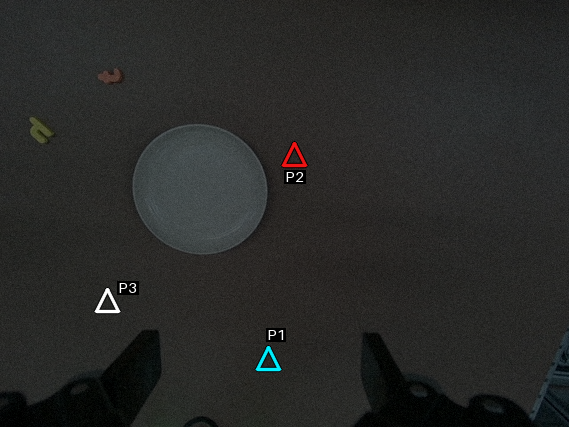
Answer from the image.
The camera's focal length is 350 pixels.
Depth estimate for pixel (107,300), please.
Close to 573mm.
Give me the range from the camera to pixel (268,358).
Pixel (268,358) sits about 622mm away.
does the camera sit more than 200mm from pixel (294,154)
yep
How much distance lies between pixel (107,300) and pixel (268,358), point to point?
Looks like 298mm.
